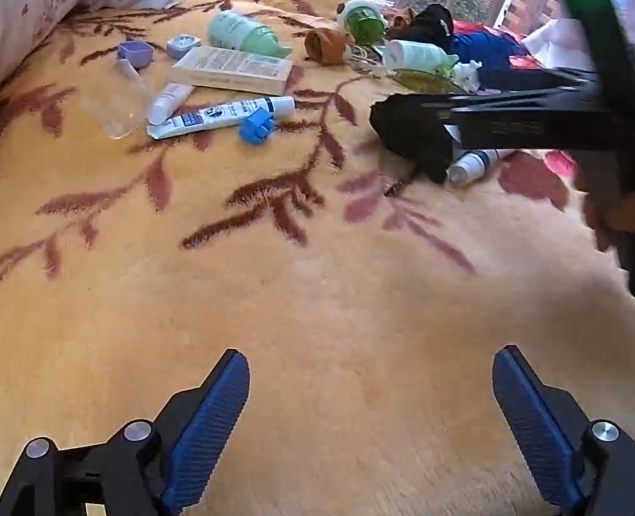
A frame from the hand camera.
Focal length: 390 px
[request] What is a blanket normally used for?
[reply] Keeping warm
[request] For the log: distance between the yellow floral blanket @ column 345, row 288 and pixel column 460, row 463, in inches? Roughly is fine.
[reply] About 4 inches
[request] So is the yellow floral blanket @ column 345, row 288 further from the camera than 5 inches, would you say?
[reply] Yes
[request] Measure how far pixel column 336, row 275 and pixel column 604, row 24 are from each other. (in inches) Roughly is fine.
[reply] About 7 inches
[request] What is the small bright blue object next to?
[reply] The small bright blue object is next to a white and blue tube.
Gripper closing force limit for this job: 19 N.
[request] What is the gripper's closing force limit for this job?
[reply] The gripper's closing force limit for this job is 19 N.
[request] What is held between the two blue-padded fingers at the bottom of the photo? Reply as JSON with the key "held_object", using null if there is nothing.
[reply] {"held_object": null}
